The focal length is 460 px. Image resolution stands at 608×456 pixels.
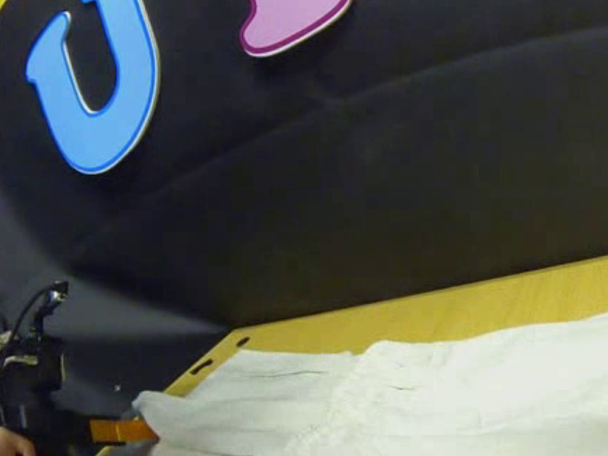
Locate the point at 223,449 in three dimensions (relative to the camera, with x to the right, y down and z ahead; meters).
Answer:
(-0.099, 0.229, 0.389)

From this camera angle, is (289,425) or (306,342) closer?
(289,425)

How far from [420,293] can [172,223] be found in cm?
35.4

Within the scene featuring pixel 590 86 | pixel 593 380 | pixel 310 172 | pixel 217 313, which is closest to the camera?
pixel 593 380

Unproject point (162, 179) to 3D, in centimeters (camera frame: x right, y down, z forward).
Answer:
(-19.2, -7.3, 57.3)

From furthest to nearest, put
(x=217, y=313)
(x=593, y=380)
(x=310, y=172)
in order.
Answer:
(x=217, y=313) > (x=310, y=172) > (x=593, y=380)

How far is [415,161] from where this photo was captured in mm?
394

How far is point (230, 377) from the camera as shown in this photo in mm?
552

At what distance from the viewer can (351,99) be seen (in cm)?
39.2

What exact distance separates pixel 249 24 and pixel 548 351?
0.414 m

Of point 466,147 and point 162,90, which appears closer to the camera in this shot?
point 466,147

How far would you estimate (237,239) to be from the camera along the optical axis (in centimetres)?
57.3

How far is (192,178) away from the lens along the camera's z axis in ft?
1.787

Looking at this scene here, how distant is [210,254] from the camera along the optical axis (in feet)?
2.019

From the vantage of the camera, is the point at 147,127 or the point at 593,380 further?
the point at 147,127

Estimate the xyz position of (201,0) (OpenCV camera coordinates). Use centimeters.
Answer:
(-13.8, -26.4, 41.8)

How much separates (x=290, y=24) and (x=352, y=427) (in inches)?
14.98

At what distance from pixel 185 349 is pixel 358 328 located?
1.374 ft

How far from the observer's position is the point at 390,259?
1.565 ft

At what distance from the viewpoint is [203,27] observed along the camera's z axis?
1.418 feet

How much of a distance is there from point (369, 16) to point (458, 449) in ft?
1.223

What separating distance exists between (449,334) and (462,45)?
0.286 metres

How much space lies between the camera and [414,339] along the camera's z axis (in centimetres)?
40.9
